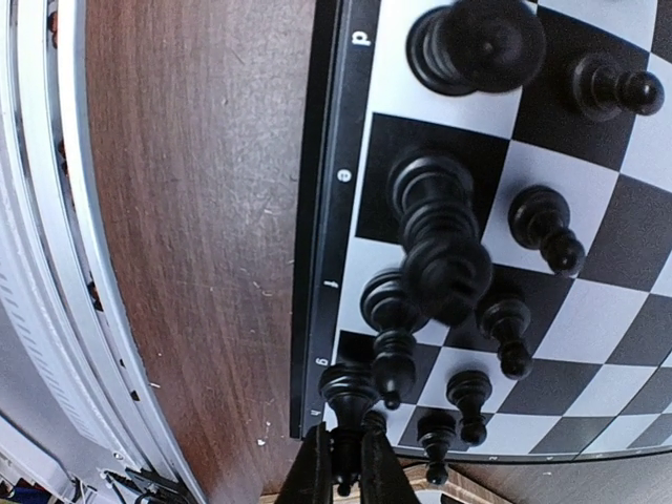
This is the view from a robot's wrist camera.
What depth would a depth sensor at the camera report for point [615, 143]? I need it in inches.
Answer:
2.6 in
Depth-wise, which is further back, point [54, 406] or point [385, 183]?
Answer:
Point [54, 406]
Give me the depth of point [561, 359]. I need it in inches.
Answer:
3.9 in
